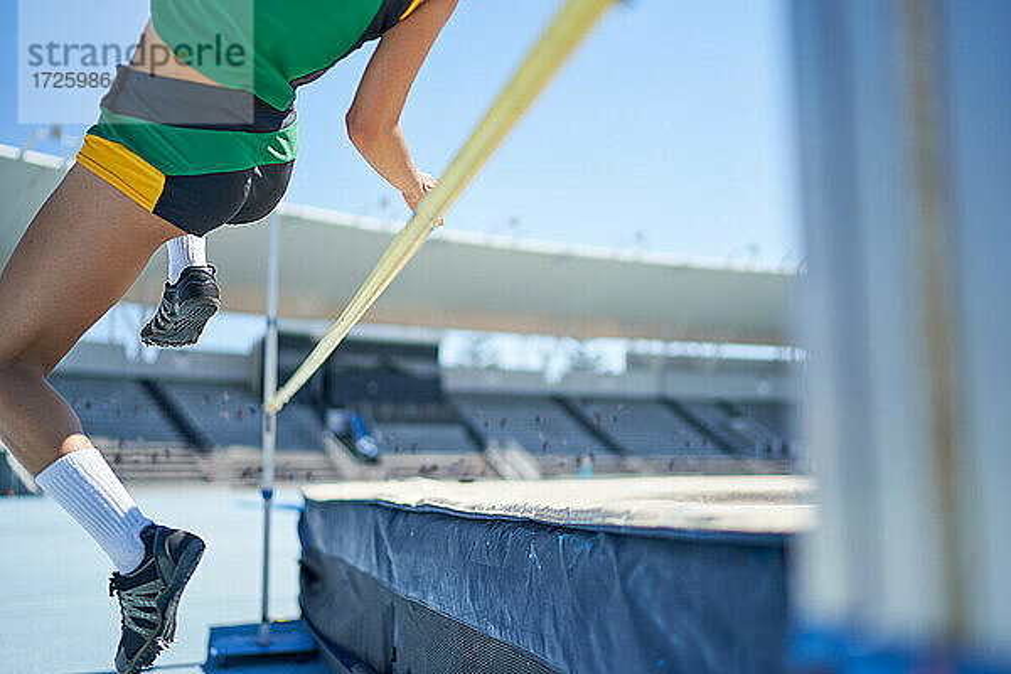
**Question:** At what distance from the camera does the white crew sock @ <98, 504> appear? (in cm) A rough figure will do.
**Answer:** 192

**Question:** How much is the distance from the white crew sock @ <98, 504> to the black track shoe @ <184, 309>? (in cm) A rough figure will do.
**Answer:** 43

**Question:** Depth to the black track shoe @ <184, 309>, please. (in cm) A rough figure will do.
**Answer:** 222

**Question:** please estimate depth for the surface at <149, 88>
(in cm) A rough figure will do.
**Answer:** 189

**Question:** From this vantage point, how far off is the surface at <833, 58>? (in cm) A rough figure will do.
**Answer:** 135

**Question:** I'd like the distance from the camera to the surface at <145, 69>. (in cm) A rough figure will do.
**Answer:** 191

